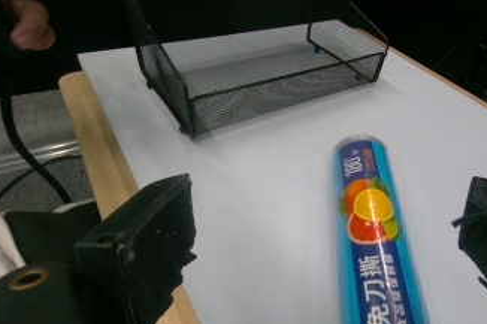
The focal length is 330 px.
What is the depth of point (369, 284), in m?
0.21
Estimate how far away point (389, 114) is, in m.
0.46
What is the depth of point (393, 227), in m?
0.24
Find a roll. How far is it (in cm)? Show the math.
Pixel: (374, 245)
Opposite edges: (339, 251), (407, 246)
Apparent size = sqrt((407 - 339)**2 + (251 - 246)**2) = 68 px
Real size ~ 5.0 cm
Depth = focal length * real size / apparent size = 330 * 5.0 / 68 = 24.3 cm
